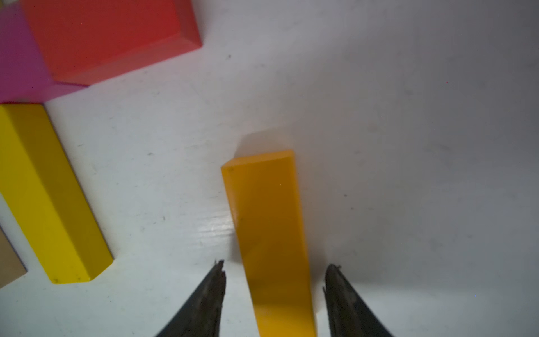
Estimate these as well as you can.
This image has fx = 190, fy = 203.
Hand cam up/down from the gripper axis for the red block located at (100, 39): up
jaw tips to the red block located at (100, 39) forward along the approach axis: 1.9 cm
lateral correction for the red block located at (100, 39): left
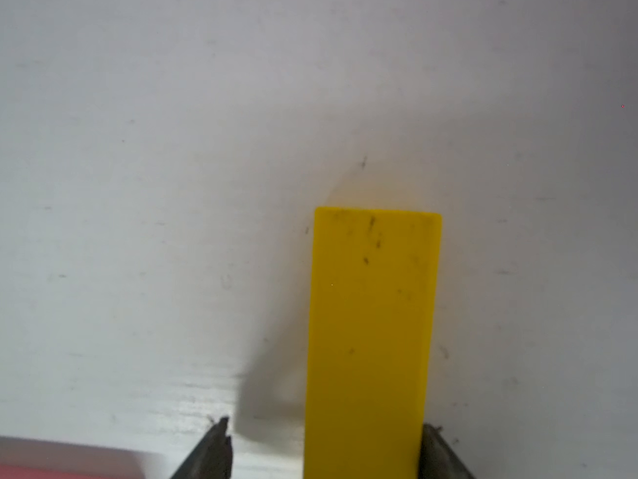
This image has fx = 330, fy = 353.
Hand cam up/down from the gripper axis for the yellow block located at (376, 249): up
jaw tips to the yellow block forward along the approach axis: 1.0 cm
lateral correction for the yellow block: right
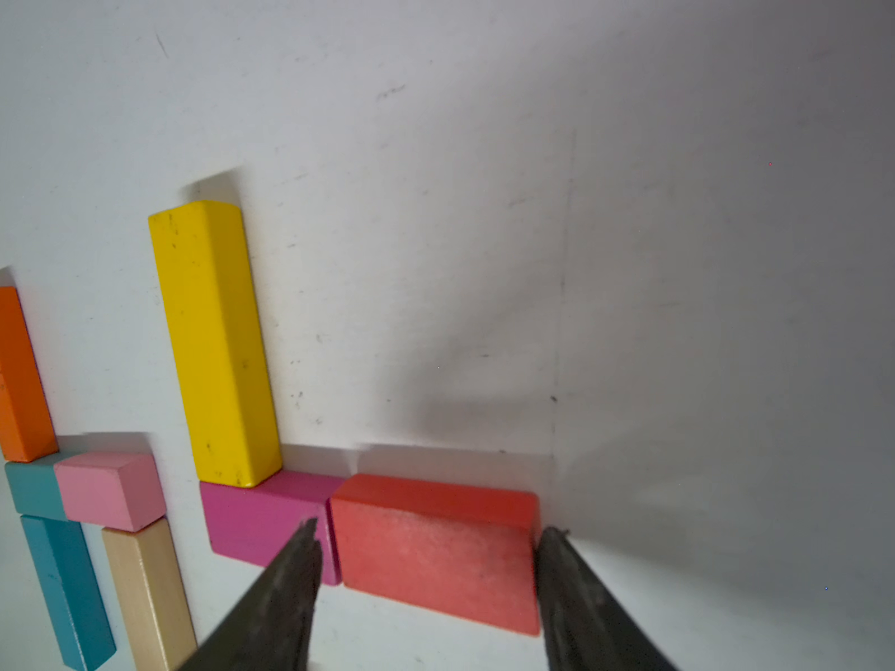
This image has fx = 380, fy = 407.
Hand cam up/down from the gripper axis for the yellow bar located at (198, 234): up
jaw tips to the magenta block located at (254, 518) forward along the approach axis: 2.9 cm
lateral correction for the yellow bar located at (198, 234): left
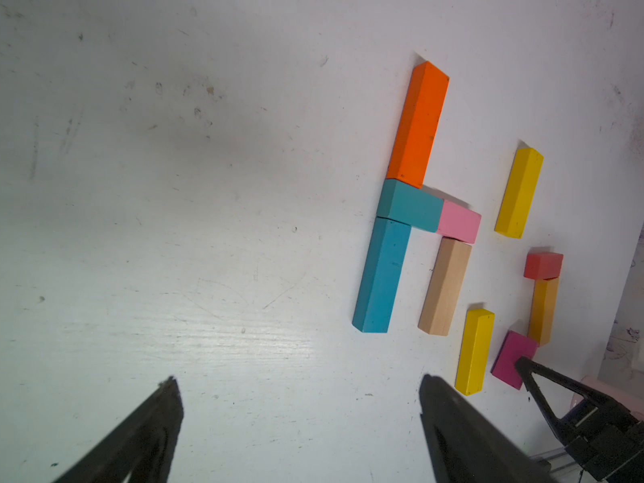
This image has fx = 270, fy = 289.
Hand cam up/down from the gripper axis for the orange bar located at (429, 83): up
jaw tips to the orange bar located at (429, 83) forward along the approach axis: 18.1 cm
lateral correction for the pink block located at (459, 220): right
